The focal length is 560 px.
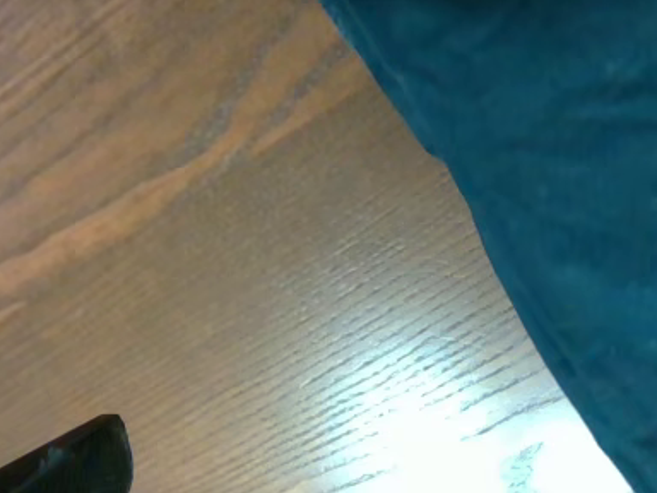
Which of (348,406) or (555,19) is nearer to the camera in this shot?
(555,19)

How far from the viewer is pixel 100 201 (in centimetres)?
27.4

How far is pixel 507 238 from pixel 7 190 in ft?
0.771

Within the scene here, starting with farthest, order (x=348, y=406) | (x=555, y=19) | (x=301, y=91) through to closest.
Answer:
(x=348, y=406) > (x=301, y=91) > (x=555, y=19)

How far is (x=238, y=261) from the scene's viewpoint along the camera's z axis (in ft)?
0.867

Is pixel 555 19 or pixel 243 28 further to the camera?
pixel 243 28

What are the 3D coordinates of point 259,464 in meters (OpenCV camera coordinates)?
(-0.034, 0.110, 0.284)

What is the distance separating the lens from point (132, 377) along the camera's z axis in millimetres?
290

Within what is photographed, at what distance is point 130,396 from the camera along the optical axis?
292 mm

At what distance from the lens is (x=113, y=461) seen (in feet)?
0.315

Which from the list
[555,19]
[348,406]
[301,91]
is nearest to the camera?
[555,19]

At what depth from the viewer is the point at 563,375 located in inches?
9.32

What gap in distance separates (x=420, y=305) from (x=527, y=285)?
4.9cm

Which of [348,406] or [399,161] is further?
[348,406]

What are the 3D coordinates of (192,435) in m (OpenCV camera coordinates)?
(-0.067, 0.096, 0.289)

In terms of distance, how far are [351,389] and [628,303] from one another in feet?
0.431

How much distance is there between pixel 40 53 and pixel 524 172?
221mm

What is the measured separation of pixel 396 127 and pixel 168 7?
11.0cm

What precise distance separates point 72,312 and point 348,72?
0.586 feet

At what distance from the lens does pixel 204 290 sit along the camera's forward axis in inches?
10.67

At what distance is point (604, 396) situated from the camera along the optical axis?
234 mm

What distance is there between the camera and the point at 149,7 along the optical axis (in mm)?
250

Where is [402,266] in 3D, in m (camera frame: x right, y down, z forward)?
(0.034, 0.009, 0.247)
